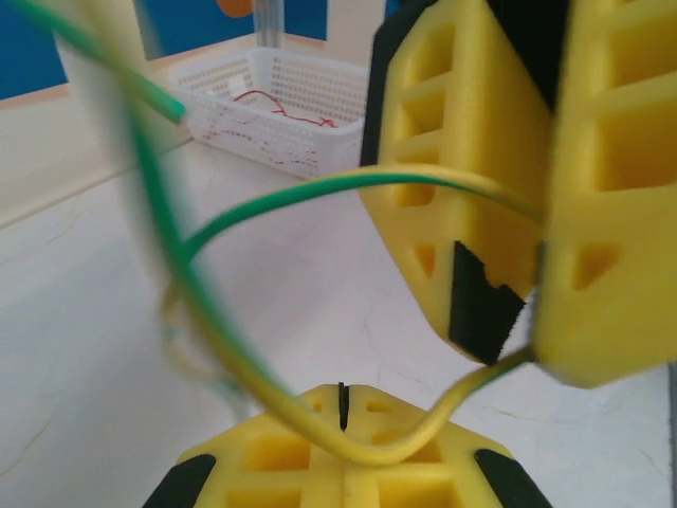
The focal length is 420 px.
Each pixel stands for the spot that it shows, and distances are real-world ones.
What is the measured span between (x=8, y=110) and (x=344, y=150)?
0.403 meters

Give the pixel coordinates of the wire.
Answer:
[284,198]

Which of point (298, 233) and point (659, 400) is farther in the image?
point (298, 233)

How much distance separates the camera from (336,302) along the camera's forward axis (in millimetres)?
428

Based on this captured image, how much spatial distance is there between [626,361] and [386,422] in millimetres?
39

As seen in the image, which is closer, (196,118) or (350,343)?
(350,343)

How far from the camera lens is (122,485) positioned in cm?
28.4

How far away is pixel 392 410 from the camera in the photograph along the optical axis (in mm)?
78

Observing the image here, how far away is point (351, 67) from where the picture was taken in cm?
70.9

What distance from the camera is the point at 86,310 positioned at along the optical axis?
0.403 metres

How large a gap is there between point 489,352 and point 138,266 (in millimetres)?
457

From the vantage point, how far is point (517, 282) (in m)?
0.077

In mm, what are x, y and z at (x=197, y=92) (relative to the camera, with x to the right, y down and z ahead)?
(-201, -228, 586)

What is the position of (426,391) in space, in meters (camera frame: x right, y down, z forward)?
(0.074, 0.117, 0.352)

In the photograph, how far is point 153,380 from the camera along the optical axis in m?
0.348

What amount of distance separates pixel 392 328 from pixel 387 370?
4.9cm

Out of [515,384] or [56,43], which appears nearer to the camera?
[515,384]

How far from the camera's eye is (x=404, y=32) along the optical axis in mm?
84
